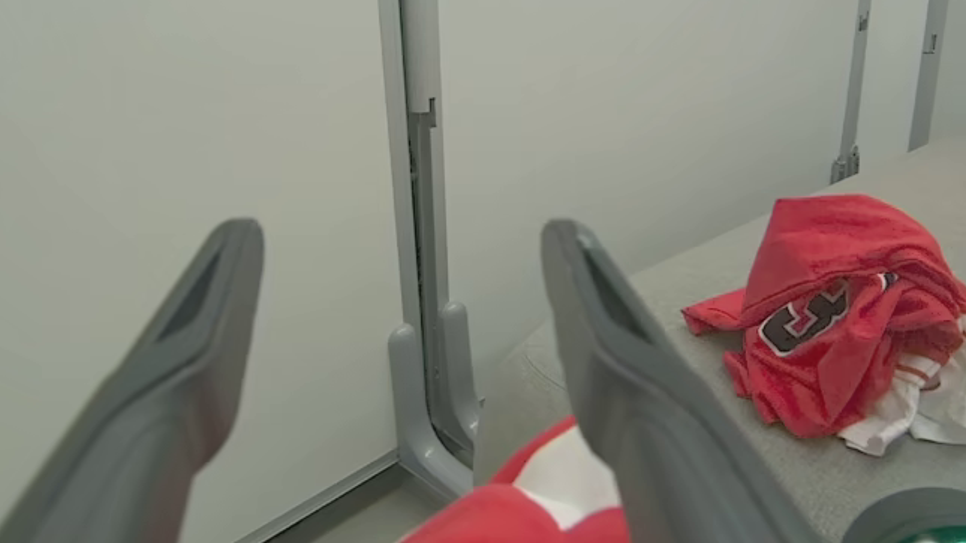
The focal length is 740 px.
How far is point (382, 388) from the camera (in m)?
0.876
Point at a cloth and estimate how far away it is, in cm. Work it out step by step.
Position in the image: (867, 358)
Edges: (789, 428), (941, 255)
Size in the image = √((941 − 789)² + (428 − 255)²) = 230 px
Real size ≈ 13.6 cm
Distance from the camera = focal length × real size ÷ size in the image = 740 × 13.6 ÷ 230 = 43.8 cm
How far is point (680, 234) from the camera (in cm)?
120.5
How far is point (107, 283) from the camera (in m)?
0.640
